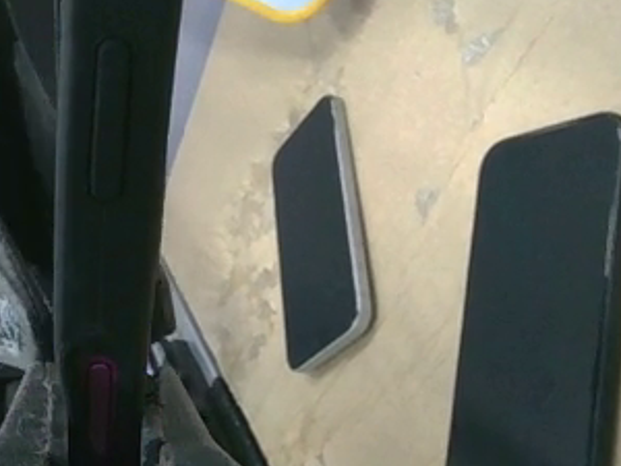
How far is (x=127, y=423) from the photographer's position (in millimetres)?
106

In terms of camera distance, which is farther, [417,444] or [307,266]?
[307,266]

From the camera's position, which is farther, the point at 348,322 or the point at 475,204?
the point at 348,322

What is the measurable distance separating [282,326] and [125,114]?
1.455 ft

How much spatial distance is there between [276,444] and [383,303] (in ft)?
0.40

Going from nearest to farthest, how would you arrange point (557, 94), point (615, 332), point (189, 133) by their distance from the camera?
point (615, 332) → point (557, 94) → point (189, 133)

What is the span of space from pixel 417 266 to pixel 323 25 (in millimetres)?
190

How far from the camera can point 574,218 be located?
0.34 m

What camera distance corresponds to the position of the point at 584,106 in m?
0.36

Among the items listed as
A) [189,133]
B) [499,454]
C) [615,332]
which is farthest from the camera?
[189,133]

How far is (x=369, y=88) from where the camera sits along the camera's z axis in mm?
494

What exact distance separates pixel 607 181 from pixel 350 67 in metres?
0.21

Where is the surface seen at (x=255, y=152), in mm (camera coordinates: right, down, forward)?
(-39, -53, 605)

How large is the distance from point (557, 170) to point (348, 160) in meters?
0.16

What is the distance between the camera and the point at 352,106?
1.657 ft

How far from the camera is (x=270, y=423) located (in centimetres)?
52.2

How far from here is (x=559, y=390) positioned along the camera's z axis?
0.33 meters

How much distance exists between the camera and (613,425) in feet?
1.03

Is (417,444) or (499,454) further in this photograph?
(417,444)

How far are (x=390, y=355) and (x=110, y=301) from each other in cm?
33.8

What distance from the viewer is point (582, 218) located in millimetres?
338

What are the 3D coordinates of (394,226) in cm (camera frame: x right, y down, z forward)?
(3.7, -0.2, 44.9)

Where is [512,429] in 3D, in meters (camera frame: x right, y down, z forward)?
(0.071, 0.072, 0.343)
